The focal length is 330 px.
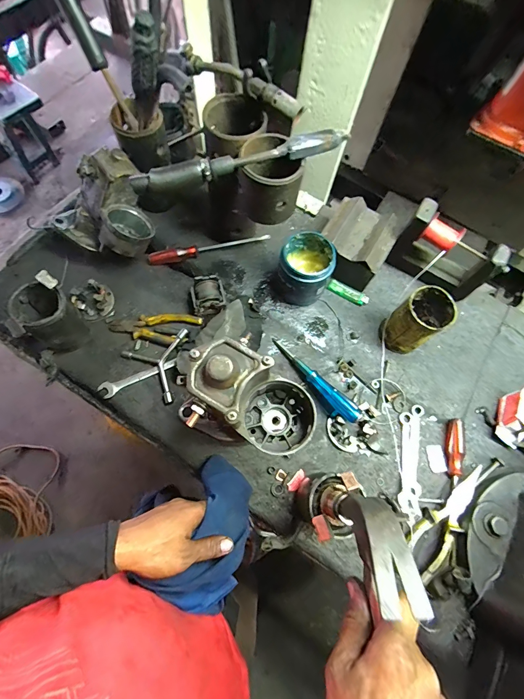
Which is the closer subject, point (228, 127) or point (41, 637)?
point (41, 637)

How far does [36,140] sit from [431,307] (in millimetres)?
2464

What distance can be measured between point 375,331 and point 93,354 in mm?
510

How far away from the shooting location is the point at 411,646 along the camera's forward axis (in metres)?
0.239

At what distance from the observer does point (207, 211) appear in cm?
63.7

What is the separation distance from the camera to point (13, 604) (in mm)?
322

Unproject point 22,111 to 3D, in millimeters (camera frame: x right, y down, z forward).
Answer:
(-1223, -1215, 1694)

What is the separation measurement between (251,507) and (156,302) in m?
0.396

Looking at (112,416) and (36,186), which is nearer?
(112,416)

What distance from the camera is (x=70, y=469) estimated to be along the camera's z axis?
1.284 metres

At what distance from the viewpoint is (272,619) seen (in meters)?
1.156

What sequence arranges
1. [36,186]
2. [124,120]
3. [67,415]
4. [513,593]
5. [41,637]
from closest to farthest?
[41,637] → [513,593] → [124,120] → [67,415] → [36,186]

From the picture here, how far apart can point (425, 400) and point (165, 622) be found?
49.5 cm

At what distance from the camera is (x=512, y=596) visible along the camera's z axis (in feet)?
1.403

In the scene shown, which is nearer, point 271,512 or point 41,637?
point 41,637

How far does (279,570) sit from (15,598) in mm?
1100

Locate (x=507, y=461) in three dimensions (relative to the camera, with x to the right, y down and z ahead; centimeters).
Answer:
(40.4, 18.4, 54.7)

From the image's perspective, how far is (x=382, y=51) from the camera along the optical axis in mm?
721

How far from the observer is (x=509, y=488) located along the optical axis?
0.508m

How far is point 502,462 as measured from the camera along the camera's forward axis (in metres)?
0.541

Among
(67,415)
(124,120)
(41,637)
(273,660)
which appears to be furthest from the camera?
(67,415)

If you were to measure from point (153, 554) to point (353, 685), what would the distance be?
0.742 feet

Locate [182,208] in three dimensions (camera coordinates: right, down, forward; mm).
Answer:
(-161, -284, 671)
